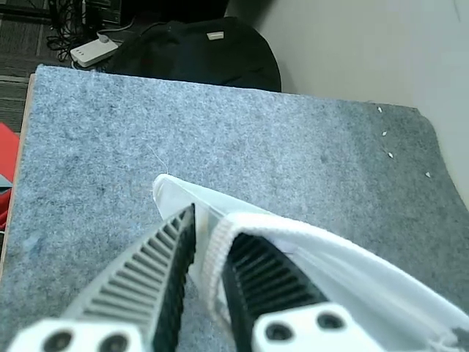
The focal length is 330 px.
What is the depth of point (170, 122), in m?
0.449
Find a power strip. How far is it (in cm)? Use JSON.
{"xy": [94, 50], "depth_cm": 145.7}
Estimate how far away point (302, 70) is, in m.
1.047
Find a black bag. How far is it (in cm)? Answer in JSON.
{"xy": [198, 55], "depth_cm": 89.0}
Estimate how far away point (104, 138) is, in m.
0.403
